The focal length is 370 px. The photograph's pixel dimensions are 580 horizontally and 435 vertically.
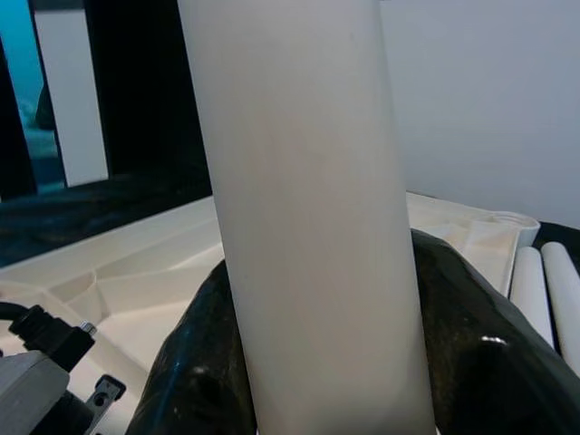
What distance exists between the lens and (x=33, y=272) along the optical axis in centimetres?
30.6

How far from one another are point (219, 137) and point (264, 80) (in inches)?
0.49

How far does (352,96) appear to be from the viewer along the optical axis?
2.37 inches

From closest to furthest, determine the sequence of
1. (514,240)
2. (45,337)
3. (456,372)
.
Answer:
(456,372) → (45,337) → (514,240)

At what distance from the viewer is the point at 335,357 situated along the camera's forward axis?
0.200 ft

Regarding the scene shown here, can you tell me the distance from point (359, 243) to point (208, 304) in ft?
0.096

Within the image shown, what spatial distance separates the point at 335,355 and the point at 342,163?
3.2 centimetres

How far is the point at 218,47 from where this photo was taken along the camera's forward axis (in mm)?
61

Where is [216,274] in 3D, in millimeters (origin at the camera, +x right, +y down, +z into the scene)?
(-15, 13, 74)

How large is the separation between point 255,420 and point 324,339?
21mm

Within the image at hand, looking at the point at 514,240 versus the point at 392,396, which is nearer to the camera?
the point at 392,396

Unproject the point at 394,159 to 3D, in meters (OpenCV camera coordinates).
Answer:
(0.019, -0.009, 0.066)

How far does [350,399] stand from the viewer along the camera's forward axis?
0.204 ft

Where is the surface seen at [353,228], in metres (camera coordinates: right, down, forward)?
(0.010, 0.003, 0.060)

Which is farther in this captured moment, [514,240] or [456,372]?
[514,240]

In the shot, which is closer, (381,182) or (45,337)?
(381,182)

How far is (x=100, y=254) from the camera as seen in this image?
13.53 inches

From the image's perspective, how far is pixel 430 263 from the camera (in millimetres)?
70

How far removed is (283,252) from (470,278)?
1.31 inches

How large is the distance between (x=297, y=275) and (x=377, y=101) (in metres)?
0.032

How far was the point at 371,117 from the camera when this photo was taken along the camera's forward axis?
0.062m

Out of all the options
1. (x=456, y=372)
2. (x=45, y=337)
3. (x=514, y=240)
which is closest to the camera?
(x=456, y=372)

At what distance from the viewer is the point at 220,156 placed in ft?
0.211
